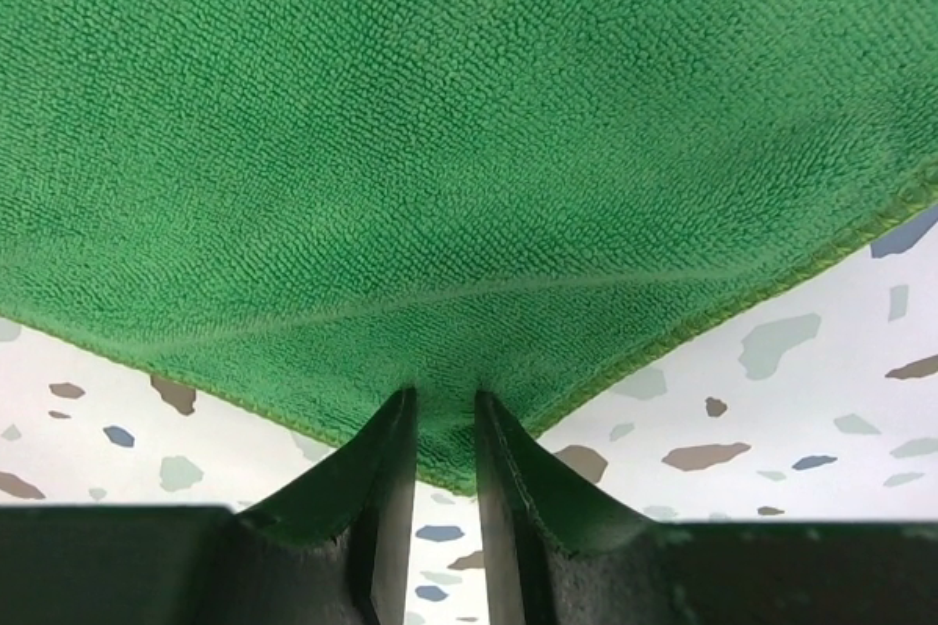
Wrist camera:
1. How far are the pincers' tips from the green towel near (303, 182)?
Around 65 millimetres to the green towel near (303, 182).
